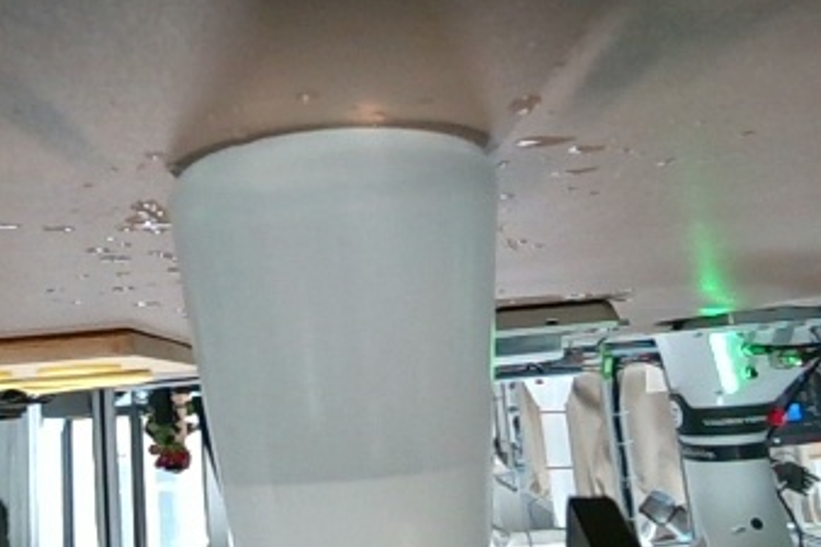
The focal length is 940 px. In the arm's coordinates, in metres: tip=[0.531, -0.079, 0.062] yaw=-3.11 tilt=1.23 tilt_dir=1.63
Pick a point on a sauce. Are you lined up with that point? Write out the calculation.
Sauce: pixel (343, 382)
Where the gripper would land if lowered vertically: (277, 261)
Error right in the picture ≈ 0.011 m
Error up in the picture ≈ -0.003 m
Picture right, in the arm's axes = (cos(yaw), sin(yaw)) = (cos(-3.11), sin(-3.11)) = (-1.000, -0.032)
Picture up, in the arm's axes = (-sin(yaw), cos(yaw)) = (0.032, -1.000)
Move = error right × picture right + error up × picture up = 0.011 × (-1.000, -0.032) + (-0.003) × (0.032, -1.000) = (-0.011, 0.003) m
Target = tip + move = (0.531, -0.079) + (-0.011, 0.003) = (0.520, -0.076) m
Length of the move = √((-0.011)² + 0.003²) = 0.011 m
Lined up (within 0.02 m)? 0.011 < 0.02, so yes
